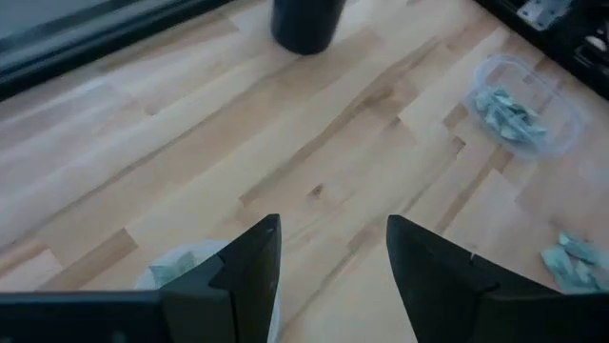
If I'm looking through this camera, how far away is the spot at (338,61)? roughly 0.415m
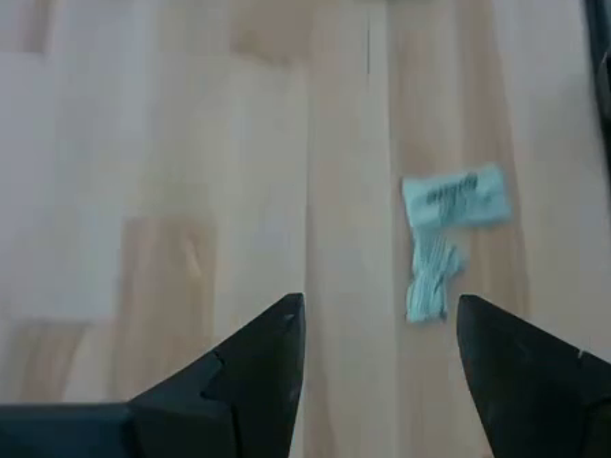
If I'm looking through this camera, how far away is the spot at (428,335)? roughly 0.221m
